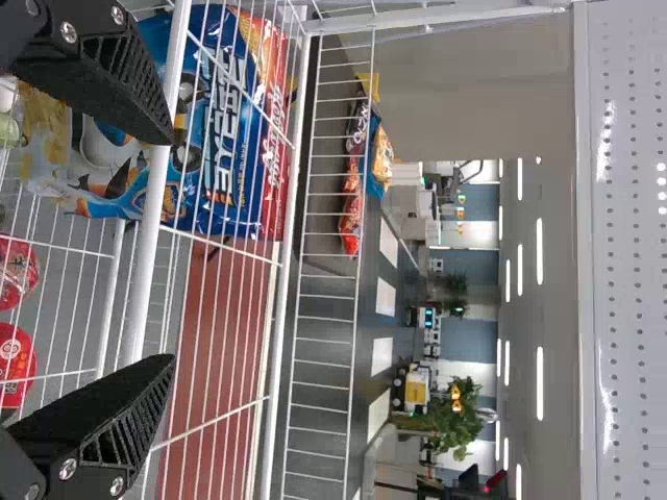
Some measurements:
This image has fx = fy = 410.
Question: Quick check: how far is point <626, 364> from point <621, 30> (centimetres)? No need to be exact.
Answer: 38

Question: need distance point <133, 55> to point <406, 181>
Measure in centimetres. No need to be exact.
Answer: 258

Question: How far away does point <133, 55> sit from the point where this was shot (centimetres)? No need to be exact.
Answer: 13

